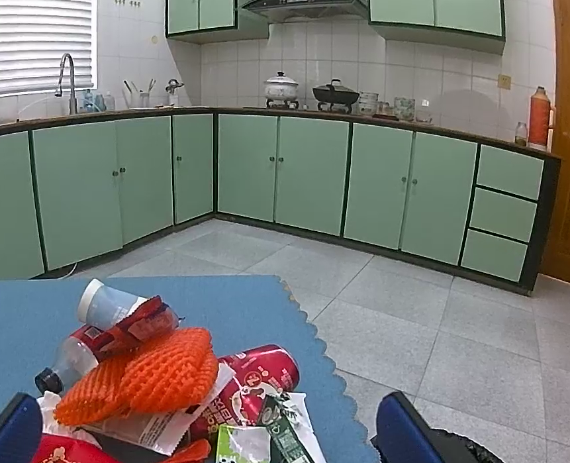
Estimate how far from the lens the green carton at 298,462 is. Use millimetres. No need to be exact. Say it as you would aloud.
two hundred ninety-seven millimetres
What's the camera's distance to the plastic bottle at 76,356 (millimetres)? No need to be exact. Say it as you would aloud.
three hundred seventy-four millimetres
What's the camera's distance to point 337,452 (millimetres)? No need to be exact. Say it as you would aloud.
three hundred thirty-eight millimetres
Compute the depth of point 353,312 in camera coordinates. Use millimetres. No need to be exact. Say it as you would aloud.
one thousand six hundred seventy-nine millimetres
